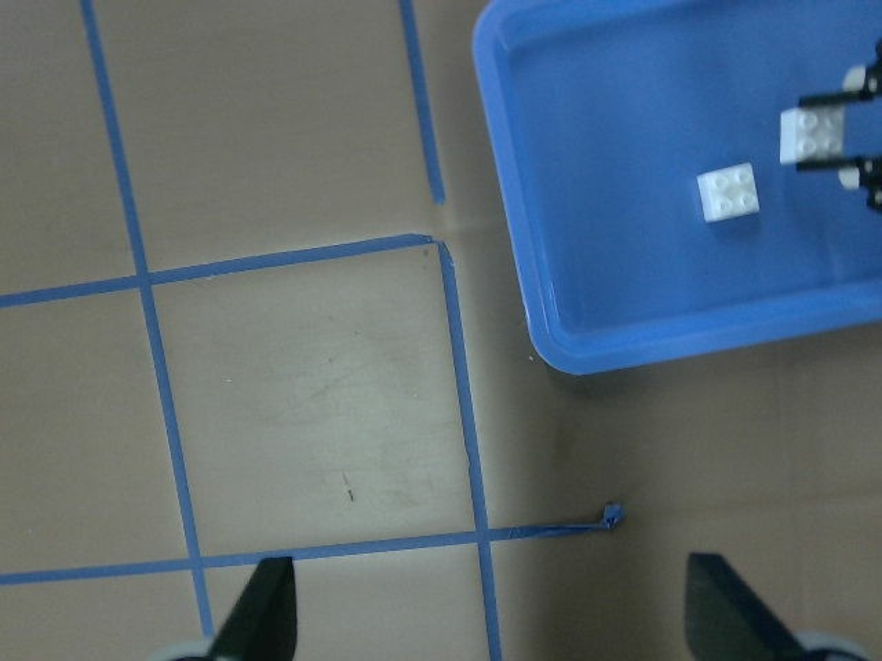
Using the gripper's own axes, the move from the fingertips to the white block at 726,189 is 187 millimeters to the right, 128 millimeters up and 304 millimeters forward.
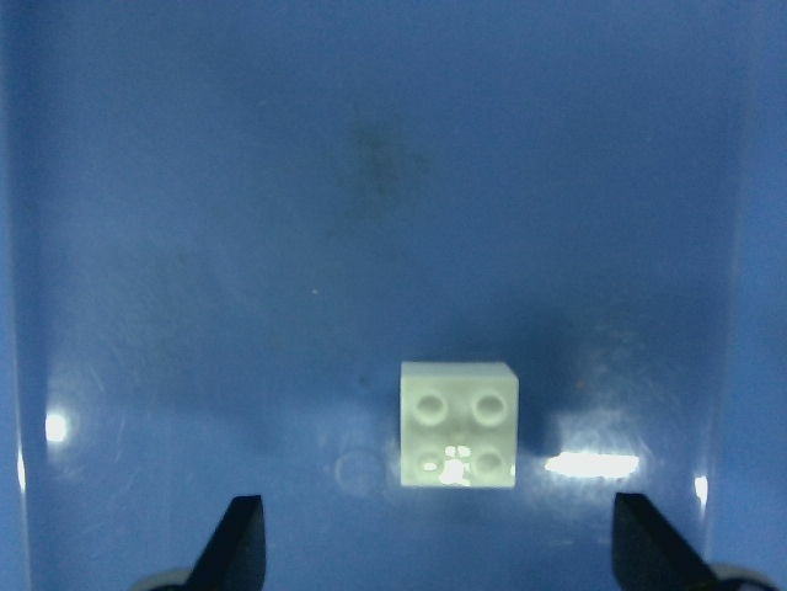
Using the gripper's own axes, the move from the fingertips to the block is 6 millimeters to the right, 25 millimeters up and 8 millimeters forward.
